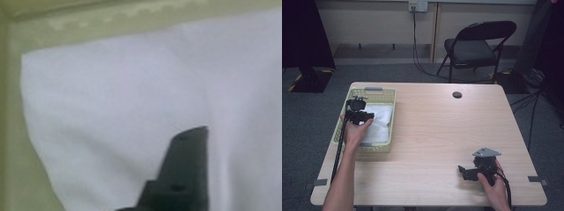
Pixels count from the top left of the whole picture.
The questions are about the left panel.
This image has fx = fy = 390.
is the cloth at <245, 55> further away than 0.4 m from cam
no
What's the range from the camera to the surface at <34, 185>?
0.189 m
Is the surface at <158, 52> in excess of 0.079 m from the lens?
yes
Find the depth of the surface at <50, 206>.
0.183 m
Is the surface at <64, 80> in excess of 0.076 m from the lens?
yes
